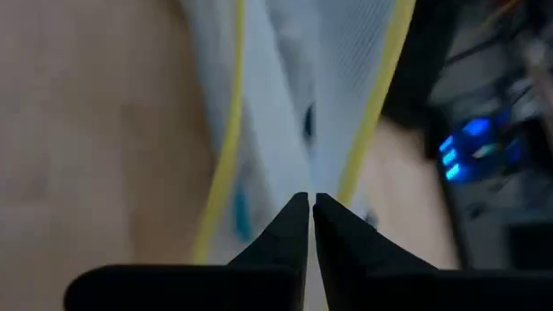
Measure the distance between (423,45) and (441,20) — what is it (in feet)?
0.17

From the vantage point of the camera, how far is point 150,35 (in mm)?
243

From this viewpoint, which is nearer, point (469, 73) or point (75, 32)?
point (75, 32)

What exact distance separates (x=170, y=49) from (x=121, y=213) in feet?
0.46

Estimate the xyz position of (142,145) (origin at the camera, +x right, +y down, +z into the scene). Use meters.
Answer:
(-0.100, -0.007, 0.221)

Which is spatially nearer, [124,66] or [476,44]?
[124,66]

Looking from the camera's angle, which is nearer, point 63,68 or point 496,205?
point 63,68

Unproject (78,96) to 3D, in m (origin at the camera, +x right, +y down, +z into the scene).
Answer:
(-0.136, -0.041, 0.202)

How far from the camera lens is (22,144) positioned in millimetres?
179

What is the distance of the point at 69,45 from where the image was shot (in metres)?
0.20

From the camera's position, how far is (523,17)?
2137 mm

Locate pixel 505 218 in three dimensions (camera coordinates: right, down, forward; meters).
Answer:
(2.196, 0.606, 2.741)

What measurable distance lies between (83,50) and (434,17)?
437 mm

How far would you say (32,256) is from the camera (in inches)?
6.70

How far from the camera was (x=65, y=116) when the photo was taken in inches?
7.68

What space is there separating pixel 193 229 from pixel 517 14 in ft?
9.60

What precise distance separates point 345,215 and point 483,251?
344.4 centimetres

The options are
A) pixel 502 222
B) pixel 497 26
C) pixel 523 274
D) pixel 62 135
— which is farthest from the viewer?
pixel 502 222

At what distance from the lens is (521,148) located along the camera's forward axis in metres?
2.17

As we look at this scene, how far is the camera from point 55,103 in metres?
0.19

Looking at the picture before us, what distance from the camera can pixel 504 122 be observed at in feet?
7.25

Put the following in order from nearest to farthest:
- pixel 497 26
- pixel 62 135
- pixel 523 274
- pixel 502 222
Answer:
pixel 523 274 < pixel 62 135 < pixel 497 26 < pixel 502 222

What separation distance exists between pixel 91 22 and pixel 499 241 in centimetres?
385.7
